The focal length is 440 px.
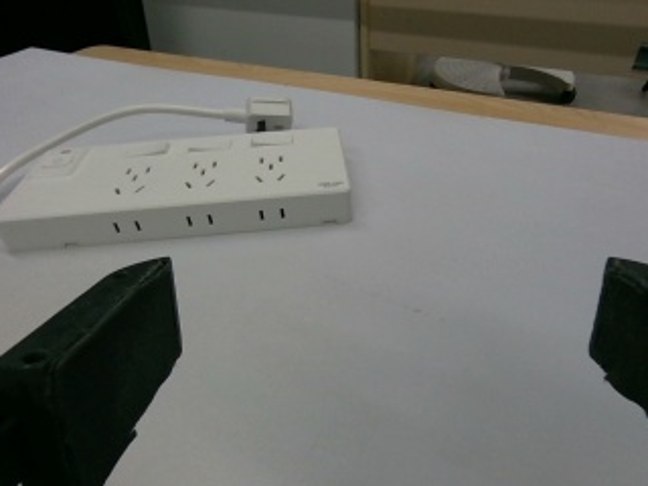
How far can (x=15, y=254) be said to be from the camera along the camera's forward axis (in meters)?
0.275

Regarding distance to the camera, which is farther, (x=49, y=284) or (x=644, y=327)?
(x=49, y=284)

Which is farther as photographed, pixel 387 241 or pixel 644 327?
pixel 387 241

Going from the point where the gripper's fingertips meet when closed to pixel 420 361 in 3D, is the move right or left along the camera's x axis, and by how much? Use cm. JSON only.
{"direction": "right", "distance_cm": 3.0}

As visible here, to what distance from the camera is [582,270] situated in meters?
0.233

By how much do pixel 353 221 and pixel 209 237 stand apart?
9.0 centimetres

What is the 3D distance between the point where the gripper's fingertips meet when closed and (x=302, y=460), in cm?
9.6

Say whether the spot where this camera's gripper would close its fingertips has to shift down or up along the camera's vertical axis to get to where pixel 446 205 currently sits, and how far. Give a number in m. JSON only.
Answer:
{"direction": "up", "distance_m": 0.033}

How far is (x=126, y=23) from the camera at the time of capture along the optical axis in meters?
1.387

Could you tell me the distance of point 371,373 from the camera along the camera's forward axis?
19.5 centimetres

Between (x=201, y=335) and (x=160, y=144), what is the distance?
6.37 inches

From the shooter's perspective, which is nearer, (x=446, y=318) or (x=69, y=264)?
(x=446, y=318)

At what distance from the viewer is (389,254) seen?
253 mm

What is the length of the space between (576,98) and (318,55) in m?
1.154

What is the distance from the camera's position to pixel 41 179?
0.293 meters

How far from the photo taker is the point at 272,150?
30.4 cm

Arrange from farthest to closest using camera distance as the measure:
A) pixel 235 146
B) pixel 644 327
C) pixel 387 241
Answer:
1. pixel 235 146
2. pixel 387 241
3. pixel 644 327

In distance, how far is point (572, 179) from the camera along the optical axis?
0.300 meters

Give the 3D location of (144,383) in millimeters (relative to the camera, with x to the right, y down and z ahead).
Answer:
(-32, 25, 79)

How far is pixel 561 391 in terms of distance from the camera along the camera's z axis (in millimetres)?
181

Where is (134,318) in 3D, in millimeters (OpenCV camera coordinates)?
(-33, 13, 77)

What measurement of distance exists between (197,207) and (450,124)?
0.748ft

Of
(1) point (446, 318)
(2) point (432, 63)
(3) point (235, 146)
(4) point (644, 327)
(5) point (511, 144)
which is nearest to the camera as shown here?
(4) point (644, 327)

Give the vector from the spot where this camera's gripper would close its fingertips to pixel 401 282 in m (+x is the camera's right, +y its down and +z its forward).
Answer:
(0.028, 0.013, 0.124)

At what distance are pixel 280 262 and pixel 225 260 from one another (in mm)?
32

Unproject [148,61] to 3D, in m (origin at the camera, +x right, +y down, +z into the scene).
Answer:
(-0.238, -0.247, 0.607)

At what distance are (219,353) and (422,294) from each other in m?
0.105
